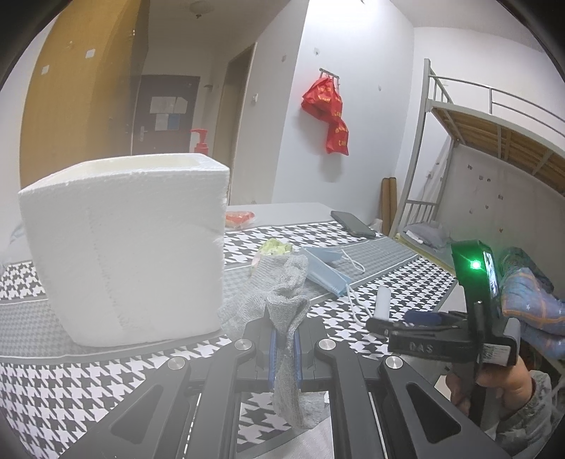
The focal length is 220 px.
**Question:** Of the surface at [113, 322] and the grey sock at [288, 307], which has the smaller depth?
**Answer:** It's the grey sock at [288, 307].

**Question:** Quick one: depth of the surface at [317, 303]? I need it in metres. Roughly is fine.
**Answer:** It's 0.28 meters away.

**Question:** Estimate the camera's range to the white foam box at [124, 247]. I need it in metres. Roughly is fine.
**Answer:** Looks like 0.12 meters.

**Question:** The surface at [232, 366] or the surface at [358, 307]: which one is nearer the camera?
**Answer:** The surface at [232, 366] sits closer.

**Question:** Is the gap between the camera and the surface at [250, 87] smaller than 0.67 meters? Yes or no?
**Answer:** no

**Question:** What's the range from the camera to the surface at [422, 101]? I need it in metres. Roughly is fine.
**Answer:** It's 1.01 meters away.

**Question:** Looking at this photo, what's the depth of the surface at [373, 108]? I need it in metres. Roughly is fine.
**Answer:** The surface at [373, 108] sits about 1.62 meters away.

